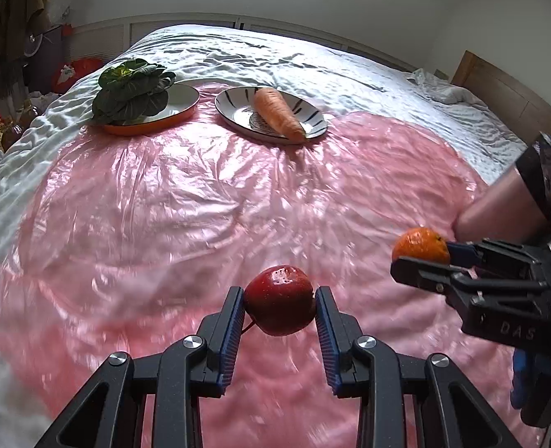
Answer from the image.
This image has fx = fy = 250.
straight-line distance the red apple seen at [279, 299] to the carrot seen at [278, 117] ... 29 cm
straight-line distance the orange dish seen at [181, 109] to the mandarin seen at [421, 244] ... 36 cm
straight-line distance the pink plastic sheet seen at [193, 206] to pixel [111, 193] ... 9 cm
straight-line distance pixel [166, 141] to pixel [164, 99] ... 11 cm
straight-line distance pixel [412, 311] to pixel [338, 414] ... 12 cm
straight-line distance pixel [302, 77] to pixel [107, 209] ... 60 cm
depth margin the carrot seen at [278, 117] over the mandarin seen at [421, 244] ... 18 cm
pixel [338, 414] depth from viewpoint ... 13 cm
